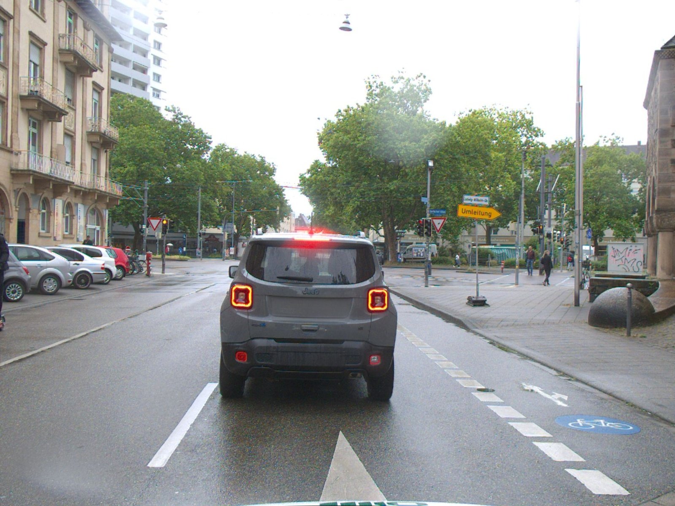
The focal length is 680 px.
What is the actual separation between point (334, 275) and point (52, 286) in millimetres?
16545

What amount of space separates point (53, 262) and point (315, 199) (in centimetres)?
5745

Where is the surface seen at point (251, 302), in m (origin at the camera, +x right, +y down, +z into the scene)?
(-0.81, 0.45, 6.45)

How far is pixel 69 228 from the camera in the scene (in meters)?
41.0

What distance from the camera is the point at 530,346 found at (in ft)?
38.0

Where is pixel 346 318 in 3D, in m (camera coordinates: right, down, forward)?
(0.09, 0.58, 6.38)

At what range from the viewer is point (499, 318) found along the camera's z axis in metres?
15.2

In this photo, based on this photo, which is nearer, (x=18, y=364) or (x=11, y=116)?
(x=18, y=364)

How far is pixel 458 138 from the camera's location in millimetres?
74632

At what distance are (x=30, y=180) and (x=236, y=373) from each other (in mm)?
29933

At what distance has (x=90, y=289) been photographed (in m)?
24.9

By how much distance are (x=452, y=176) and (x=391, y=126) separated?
8.45 m

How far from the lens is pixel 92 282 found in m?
25.1

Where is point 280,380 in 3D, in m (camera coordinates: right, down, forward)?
(-0.57, 1.20, 6.76)

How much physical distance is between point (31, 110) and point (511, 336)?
2888cm

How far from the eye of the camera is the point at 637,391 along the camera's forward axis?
7746 mm

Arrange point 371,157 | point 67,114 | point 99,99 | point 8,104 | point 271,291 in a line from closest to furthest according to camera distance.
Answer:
point 271,291
point 8,104
point 67,114
point 99,99
point 371,157

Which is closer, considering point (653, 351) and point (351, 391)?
point (351, 391)

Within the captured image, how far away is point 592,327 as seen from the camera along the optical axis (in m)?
13.6

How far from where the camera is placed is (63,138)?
39270mm

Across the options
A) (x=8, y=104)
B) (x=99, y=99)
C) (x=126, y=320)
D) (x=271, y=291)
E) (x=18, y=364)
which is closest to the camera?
(x=271, y=291)

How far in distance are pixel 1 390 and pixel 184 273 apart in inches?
1432

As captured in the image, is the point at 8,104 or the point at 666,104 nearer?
the point at 666,104
